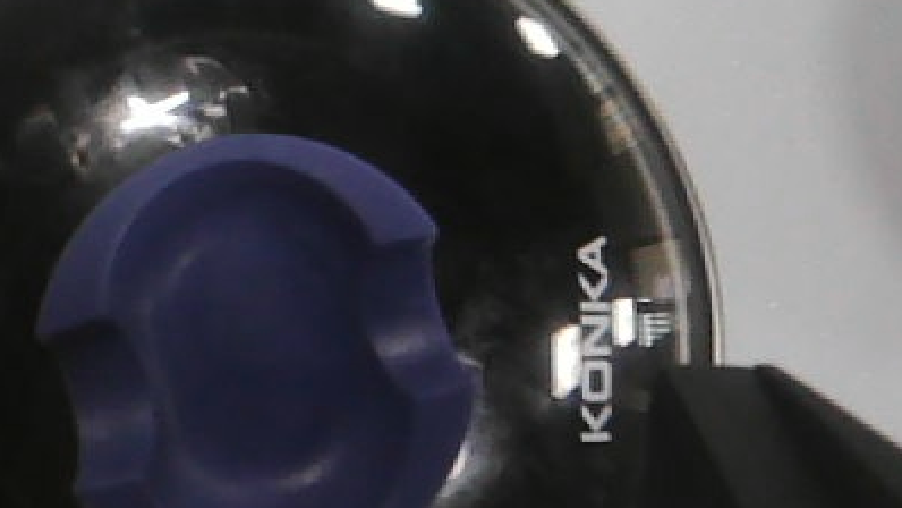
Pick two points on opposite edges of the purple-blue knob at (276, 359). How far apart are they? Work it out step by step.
True span ~ 5.1 cm
Edge pixels: (74, 416), (440, 314)
Span in the image = sqrt((440 - 74)**2 + (416 - 314)**2) = 380 px
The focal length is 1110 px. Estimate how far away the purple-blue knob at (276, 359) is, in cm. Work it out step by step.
Distance = focal length * true span / span in the image = 1110 * 5.1 / 380 = 14.9 cm
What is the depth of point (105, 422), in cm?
14.6
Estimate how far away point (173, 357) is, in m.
0.150
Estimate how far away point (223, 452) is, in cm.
14.9
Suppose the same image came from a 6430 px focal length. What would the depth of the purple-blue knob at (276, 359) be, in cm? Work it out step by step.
Distance = focal length * true span / span in the image = 6430 * 5.1 / 380 = 86.3 cm
